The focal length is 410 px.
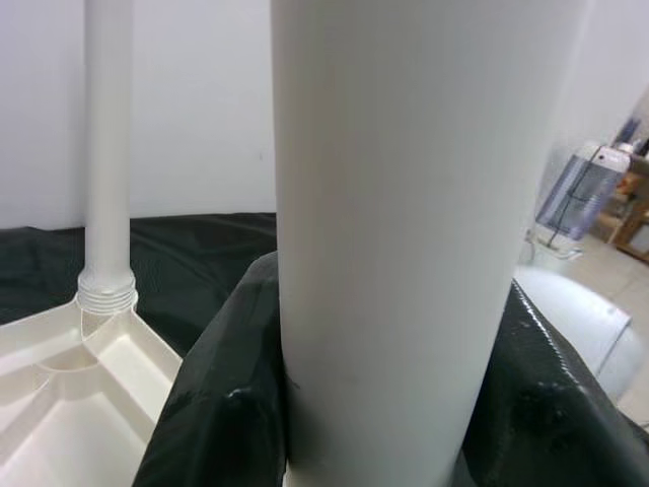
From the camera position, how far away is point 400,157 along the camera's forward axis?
0.181 feet

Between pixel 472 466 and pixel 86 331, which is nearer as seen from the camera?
pixel 472 466

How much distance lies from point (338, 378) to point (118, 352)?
1.196ft

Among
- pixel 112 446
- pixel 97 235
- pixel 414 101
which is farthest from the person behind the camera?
pixel 97 235

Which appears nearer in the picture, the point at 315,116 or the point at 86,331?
the point at 315,116

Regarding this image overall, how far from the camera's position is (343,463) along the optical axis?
2.44 inches

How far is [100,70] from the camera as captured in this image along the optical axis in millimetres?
318

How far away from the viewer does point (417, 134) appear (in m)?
0.054

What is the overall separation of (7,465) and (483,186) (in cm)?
32.7

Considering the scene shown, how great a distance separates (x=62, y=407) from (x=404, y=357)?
0.334 metres

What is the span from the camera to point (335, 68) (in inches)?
2.08

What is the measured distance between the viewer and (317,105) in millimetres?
55

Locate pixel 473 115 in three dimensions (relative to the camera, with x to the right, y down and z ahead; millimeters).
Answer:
(19, -17, 54)

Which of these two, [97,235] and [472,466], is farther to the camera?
[97,235]

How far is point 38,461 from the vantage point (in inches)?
10.17

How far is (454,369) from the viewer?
2.21 inches

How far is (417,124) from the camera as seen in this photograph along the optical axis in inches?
2.13

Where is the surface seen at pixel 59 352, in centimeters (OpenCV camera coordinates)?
(-22.5, 9.2, 33.9)

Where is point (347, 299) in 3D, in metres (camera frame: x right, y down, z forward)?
(0.002, 0.007, 0.053)

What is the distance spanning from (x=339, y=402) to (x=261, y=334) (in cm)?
1.5

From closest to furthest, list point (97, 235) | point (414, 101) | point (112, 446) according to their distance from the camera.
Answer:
point (414, 101) < point (112, 446) < point (97, 235)

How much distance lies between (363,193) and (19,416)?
333mm
